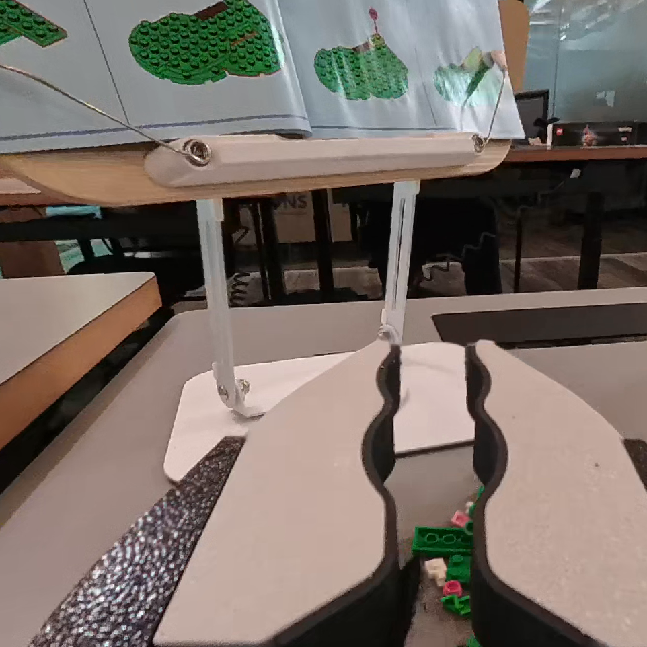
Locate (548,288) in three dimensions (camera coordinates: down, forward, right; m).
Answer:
(-0.212, 3.192, 1.410)

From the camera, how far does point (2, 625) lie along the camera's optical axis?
229 millimetres

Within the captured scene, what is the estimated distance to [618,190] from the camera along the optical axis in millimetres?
1618

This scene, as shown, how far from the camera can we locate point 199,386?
0.428 meters

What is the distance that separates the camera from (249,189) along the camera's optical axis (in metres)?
0.297

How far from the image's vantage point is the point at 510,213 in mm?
1658

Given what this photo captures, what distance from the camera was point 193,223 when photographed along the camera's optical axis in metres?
1.778

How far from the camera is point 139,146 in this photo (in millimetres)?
266

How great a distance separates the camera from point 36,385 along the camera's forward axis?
378 millimetres

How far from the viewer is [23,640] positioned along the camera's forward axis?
0.219m

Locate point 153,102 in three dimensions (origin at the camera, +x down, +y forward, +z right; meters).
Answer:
(-0.091, 0.261, -0.067)

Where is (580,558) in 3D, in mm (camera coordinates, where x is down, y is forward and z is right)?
(32, 64, 35)
